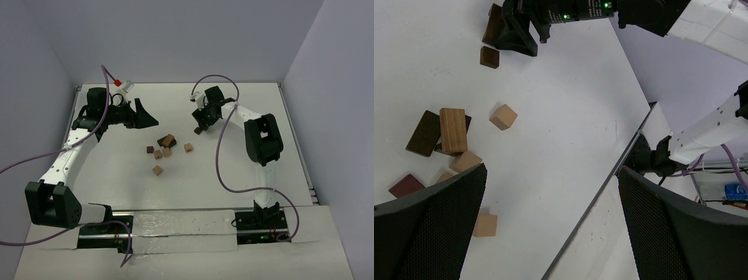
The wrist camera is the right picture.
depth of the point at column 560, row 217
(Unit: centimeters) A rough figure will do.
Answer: 46 cm
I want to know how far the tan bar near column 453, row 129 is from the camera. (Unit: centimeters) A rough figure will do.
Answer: 31 cm
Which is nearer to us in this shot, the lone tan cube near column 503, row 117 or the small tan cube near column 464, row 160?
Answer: the small tan cube
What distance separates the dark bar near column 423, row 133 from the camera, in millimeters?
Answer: 308 mm
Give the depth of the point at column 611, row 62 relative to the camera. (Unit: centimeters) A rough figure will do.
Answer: 67 cm
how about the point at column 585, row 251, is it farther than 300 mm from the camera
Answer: yes
